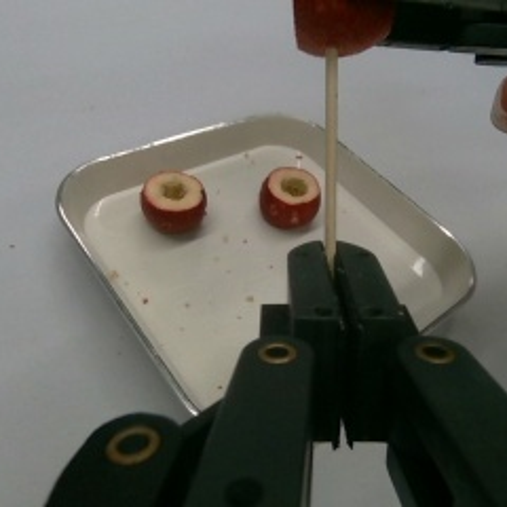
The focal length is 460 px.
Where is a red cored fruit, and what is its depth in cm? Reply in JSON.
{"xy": [290, 191], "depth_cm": 22.4}
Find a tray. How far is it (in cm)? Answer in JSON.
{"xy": [191, 284], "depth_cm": 19.5}
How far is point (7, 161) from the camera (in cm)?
22.6
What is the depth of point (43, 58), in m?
0.293
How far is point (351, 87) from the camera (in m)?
0.348
